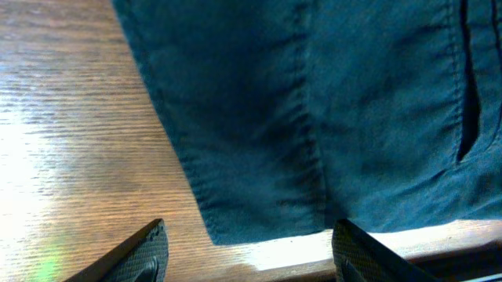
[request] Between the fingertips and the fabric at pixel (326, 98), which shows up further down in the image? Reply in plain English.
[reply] The fingertips are further down in the image.
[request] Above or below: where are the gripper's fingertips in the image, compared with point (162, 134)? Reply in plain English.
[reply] In the image, the gripper's fingertips are below point (162, 134).
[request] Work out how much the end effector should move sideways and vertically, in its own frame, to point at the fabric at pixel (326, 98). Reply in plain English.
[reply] To line the gripper up with the fabric at pixel (326, 98) in its own frame, it should move 3.0 centimetres right and 4.4 centimetres up.
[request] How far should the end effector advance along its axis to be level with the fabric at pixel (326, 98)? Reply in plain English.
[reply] Along the gripper's pointing direction, the fabric at pixel (326, 98) lies ahead of the fingertips by 2.5 centimetres.
